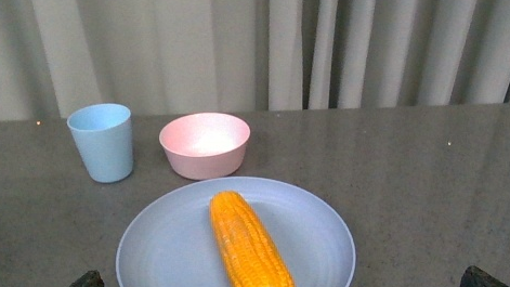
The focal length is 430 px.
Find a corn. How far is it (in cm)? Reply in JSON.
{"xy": [260, 276], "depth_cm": 35.0}
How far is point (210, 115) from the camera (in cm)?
61.9
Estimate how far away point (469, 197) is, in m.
0.513
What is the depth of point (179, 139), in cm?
60.1
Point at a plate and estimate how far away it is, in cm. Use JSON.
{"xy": [171, 275], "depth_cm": 40.8}
